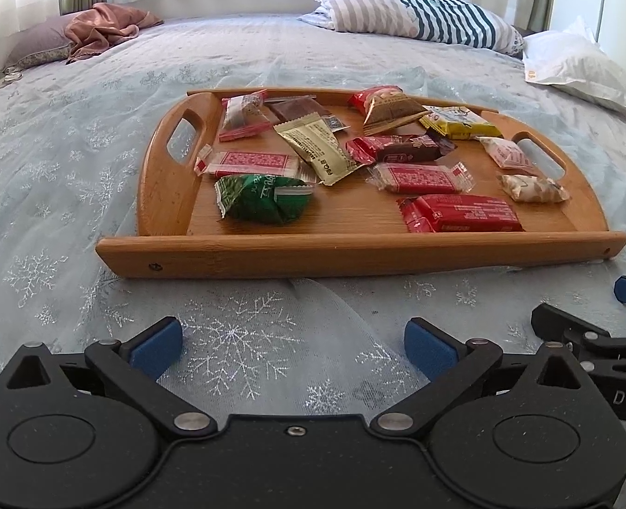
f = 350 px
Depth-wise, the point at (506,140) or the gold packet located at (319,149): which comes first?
The gold packet located at (319,149)
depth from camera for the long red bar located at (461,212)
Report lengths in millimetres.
200 millimetres
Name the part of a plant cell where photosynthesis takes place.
The chloroplast
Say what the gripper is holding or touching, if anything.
Nothing, its jaws look empty.
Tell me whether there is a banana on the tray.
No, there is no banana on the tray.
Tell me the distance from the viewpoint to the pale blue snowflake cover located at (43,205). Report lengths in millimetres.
204 millimetres
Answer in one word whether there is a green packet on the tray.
Yes
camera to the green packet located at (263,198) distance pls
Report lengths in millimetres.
188 millimetres
